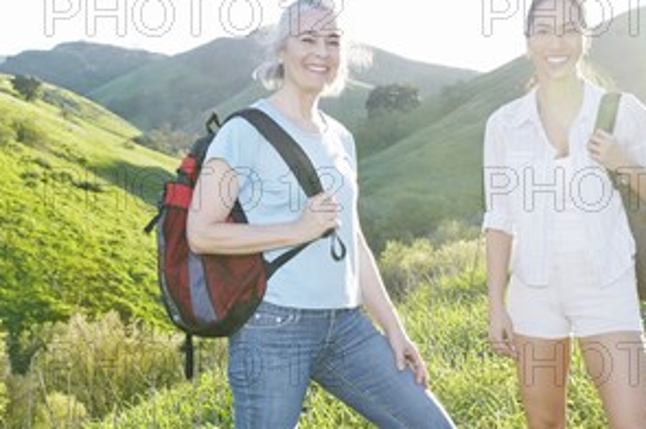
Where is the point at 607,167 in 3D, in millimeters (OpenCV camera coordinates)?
(996, -163, 3227)

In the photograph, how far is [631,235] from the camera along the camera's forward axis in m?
3.35

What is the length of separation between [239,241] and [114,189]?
73971 mm

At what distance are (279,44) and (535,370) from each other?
1.53m

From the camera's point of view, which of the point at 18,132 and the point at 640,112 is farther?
the point at 18,132

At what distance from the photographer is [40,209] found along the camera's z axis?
63297 millimetres

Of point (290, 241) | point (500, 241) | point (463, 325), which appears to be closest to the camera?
point (290, 241)

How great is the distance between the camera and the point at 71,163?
254 ft

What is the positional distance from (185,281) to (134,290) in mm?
54471

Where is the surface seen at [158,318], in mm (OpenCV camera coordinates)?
(-10167, 6429, 54290)

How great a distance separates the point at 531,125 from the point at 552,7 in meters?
0.44

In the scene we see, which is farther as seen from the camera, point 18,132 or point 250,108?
point 18,132

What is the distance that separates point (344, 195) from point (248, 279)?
1.74 ft

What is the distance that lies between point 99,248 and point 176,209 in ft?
192

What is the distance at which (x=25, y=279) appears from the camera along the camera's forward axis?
2117 inches

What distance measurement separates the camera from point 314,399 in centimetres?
535

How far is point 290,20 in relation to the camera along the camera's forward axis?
10.4 feet

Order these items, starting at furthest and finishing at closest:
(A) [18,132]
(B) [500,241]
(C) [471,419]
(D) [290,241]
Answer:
(A) [18,132]
(C) [471,419]
(B) [500,241]
(D) [290,241]

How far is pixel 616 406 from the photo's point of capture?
318cm

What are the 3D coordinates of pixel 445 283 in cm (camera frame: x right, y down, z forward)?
(142, 81, 1054)

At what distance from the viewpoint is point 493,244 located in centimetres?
358

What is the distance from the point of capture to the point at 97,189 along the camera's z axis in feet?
239

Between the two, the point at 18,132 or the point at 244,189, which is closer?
the point at 244,189
